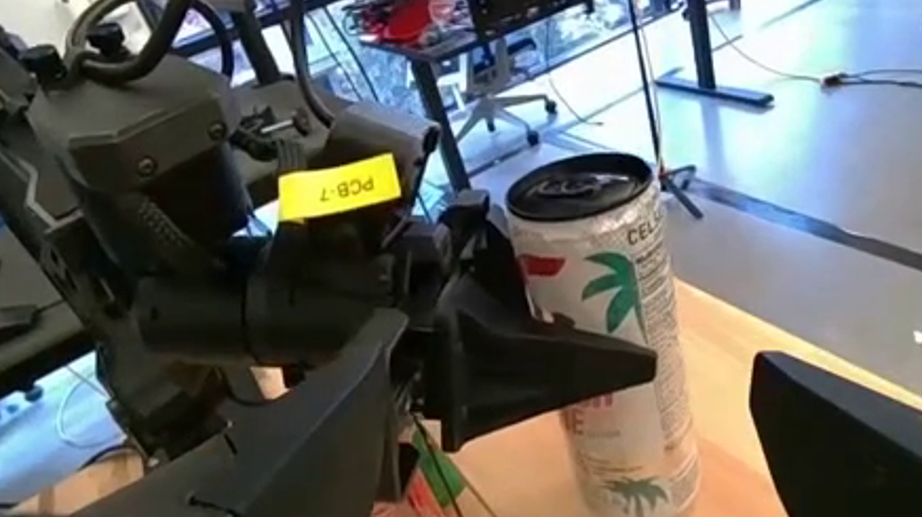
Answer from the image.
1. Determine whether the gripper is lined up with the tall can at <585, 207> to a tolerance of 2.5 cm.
Yes
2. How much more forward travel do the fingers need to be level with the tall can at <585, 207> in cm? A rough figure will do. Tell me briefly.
13 cm more.
